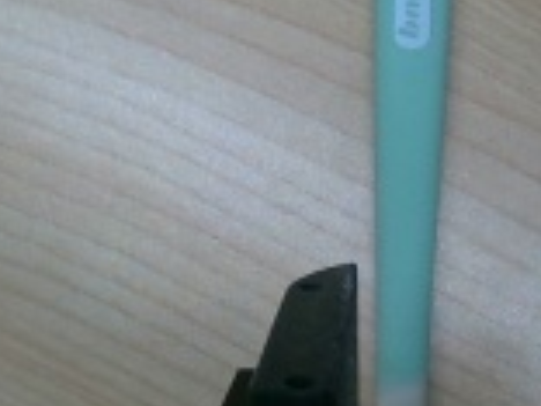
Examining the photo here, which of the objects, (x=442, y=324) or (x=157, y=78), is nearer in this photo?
(x=442, y=324)

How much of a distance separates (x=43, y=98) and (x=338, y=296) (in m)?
0.096

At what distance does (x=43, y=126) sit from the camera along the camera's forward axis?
0.164m

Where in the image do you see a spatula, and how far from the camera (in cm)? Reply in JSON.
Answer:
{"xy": [414, 123], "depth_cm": 14.7}

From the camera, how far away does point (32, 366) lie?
0.152m

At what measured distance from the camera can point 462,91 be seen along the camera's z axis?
0.152 metres

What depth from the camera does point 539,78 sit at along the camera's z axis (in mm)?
150

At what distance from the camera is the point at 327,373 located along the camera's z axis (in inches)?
2.94

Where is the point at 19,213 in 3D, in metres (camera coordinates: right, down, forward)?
(-0.049, 0.003, 0.160)

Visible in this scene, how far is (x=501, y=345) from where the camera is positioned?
13.9 cm

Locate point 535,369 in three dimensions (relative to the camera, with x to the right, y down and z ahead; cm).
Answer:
(5.1, 3.2, 13.7)

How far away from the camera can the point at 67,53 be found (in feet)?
0.547

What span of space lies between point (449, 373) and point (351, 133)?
51mm

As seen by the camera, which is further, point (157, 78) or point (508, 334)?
point (157, 78)

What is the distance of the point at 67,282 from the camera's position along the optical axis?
155mm

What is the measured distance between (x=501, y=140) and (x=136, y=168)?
2.88 inches

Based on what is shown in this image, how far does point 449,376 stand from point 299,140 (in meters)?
0.055
